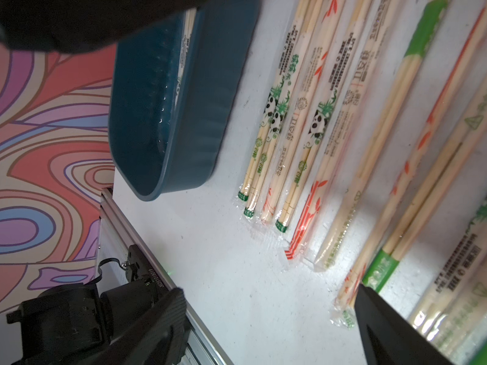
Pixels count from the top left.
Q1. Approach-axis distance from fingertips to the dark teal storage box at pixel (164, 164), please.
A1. 10 cm

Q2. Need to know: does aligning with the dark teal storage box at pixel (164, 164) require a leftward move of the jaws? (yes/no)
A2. yes

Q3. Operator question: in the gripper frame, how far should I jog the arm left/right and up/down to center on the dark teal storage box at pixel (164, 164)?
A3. left 10 cm, then up 2 cm

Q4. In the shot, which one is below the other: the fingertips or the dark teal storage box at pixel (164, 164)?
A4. the fingertips

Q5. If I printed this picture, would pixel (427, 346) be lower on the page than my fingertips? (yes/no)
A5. yes

